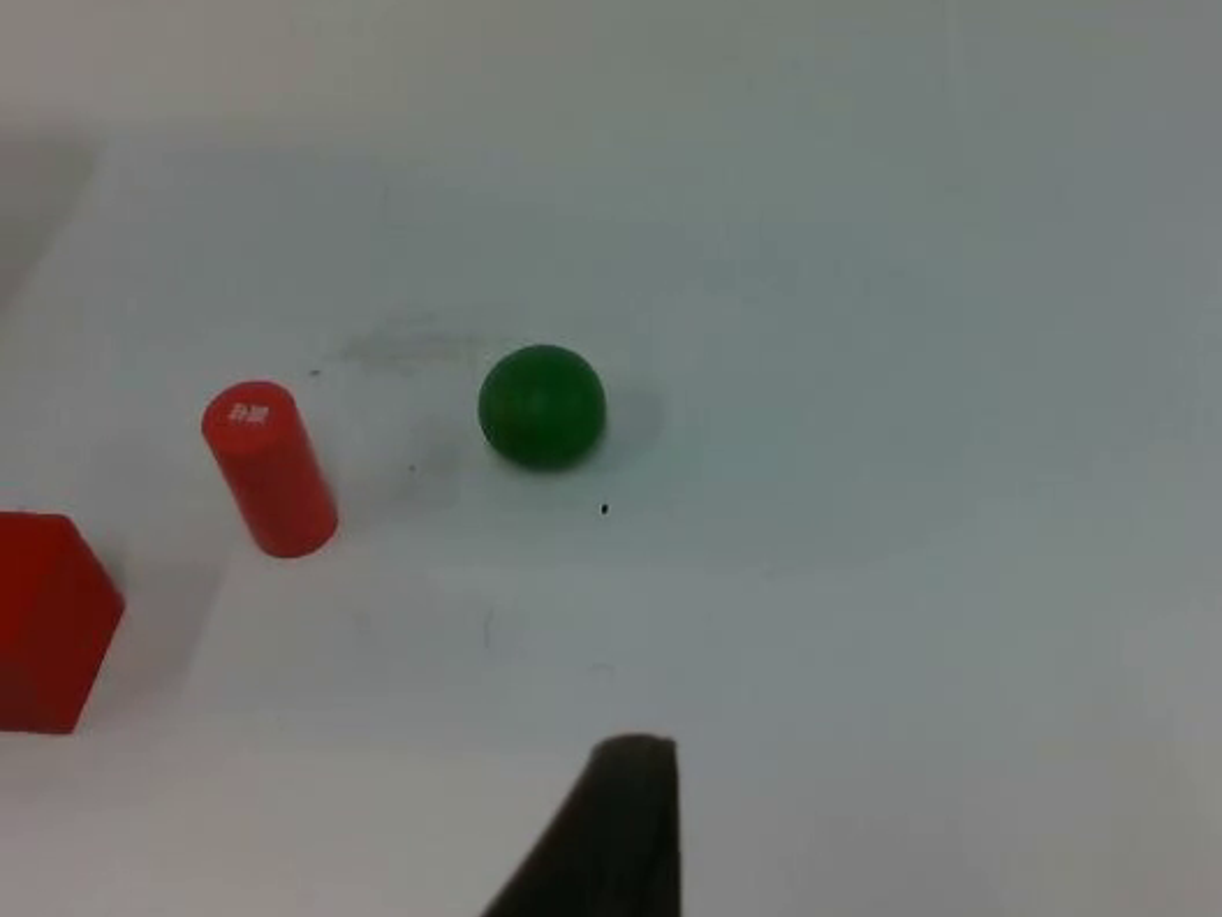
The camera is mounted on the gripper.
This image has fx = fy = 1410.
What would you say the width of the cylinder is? 1.1 inches
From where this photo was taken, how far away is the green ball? 18.6 inches
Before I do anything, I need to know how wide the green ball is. 1.7 inches
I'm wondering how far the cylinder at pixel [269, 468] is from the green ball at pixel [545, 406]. 3.5 inches
